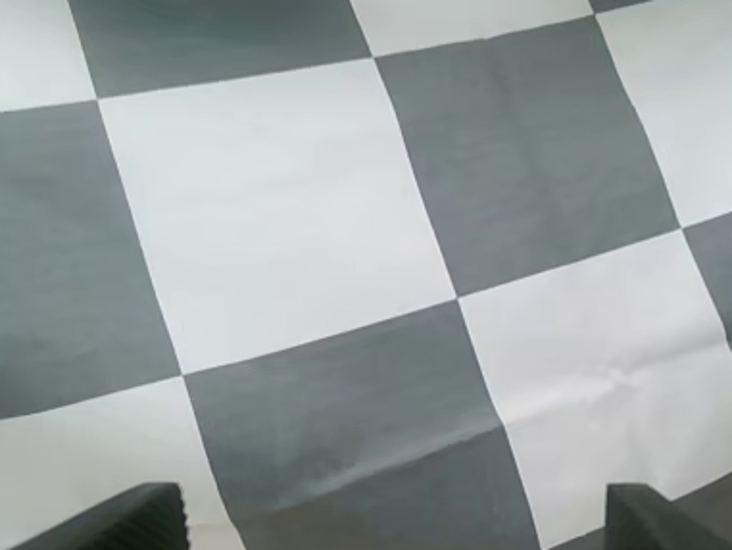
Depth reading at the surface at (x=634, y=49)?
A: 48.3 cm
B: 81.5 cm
A
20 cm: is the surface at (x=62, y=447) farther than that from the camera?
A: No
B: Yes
B
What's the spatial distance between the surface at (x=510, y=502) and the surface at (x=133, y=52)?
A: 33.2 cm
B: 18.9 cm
A
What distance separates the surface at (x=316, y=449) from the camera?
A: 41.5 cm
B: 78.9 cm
A
